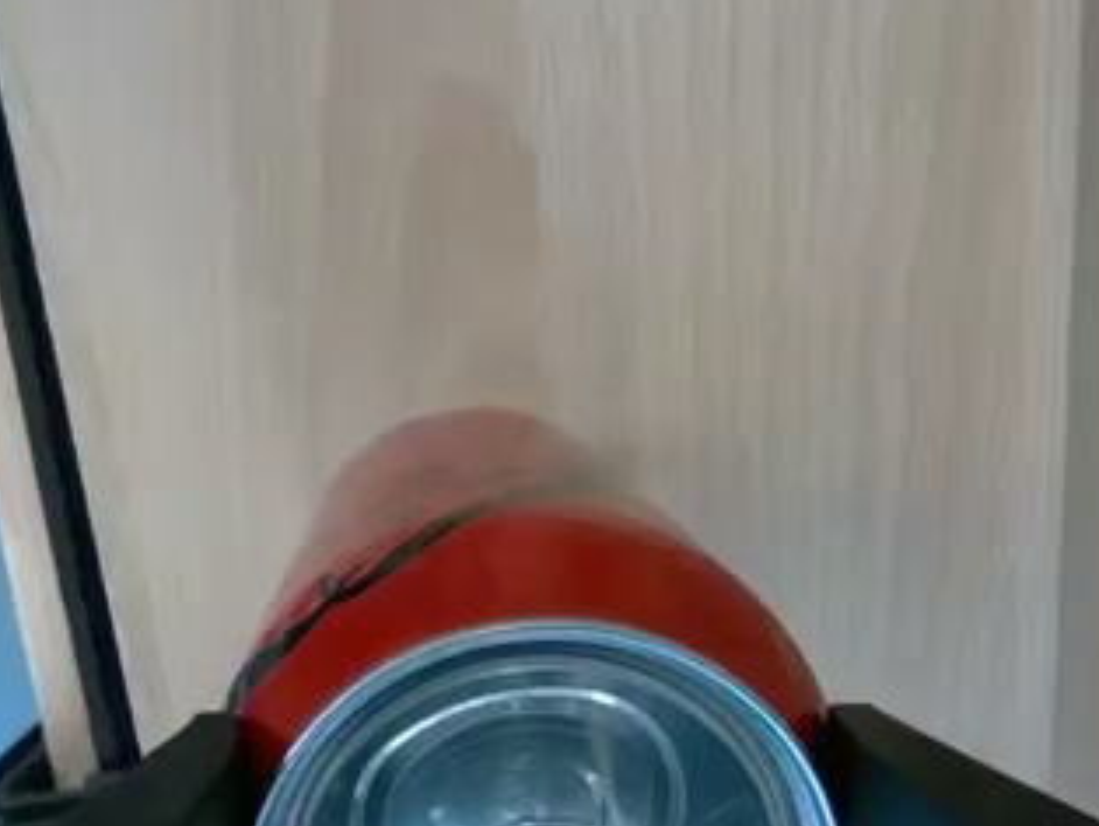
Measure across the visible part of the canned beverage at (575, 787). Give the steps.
Actual span ≈ 4.5 cm
Edges: (266, 803), (815, 775)
Span in the image = √((815 - 266)² + (803 - 775)²) = 550 px
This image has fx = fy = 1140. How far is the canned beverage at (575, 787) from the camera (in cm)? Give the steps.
Depth = focal length × actual span / span in the image = 1140 × 4.5 / 550 = 9.3 cm
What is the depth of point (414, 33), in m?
0.204
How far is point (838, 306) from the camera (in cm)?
20.6
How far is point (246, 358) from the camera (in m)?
0.229
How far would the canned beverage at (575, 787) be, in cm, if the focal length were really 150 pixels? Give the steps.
Depth = focal length × actual span / span in the image = 150 × 4.5 / 550 = 1.2 cm
